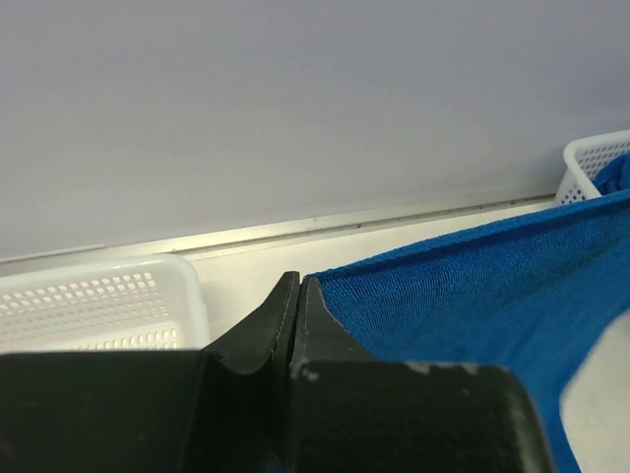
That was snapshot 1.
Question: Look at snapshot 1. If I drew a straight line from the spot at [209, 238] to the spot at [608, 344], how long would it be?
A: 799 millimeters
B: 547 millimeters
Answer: B: 547 millimeters

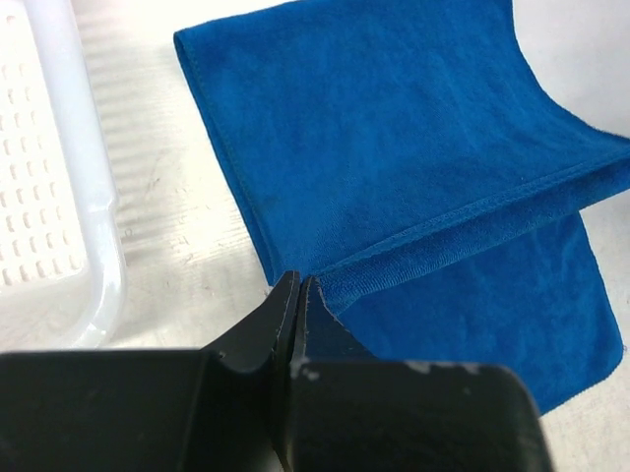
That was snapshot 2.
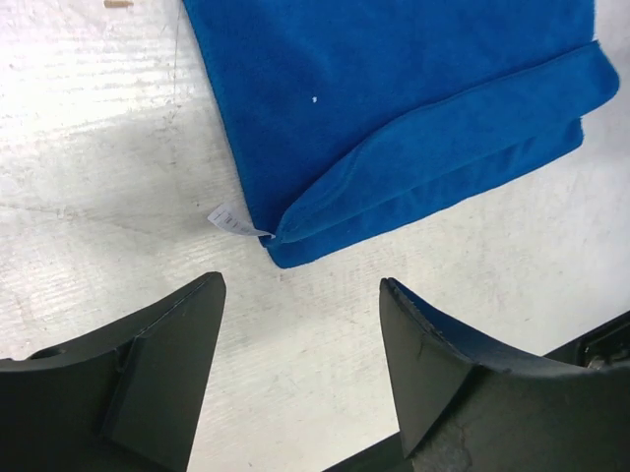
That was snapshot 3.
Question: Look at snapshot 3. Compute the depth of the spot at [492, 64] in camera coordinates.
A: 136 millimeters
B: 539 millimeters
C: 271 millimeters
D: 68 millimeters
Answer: C: 271 millimeters

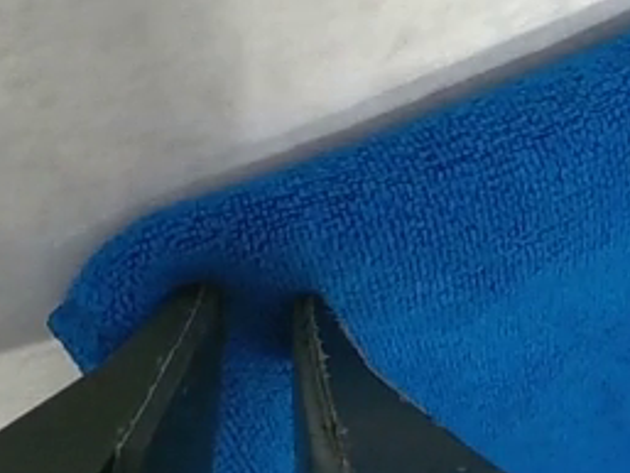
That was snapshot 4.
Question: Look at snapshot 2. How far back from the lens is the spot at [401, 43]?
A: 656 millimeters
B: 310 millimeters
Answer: B: 310 millimeters

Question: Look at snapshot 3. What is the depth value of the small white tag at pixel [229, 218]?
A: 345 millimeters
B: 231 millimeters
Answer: B: 231 millimeters

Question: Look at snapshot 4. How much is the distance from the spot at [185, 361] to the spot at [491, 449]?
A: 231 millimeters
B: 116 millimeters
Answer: B: 116 millimeters

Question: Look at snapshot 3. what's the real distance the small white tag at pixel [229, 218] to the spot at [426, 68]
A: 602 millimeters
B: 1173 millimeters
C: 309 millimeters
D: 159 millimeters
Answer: D: 159 millimeters

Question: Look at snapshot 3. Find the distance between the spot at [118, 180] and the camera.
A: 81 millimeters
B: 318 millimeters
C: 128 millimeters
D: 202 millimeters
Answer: D: 202 millimeters

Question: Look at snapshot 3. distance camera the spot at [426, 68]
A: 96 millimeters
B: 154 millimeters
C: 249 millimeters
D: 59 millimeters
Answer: C: 249 millimeters

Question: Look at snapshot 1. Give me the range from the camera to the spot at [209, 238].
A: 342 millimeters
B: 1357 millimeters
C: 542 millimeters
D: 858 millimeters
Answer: C: 542 millimeters

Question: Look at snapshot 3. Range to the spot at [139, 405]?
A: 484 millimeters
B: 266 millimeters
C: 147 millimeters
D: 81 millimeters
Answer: D: 81 millimeters

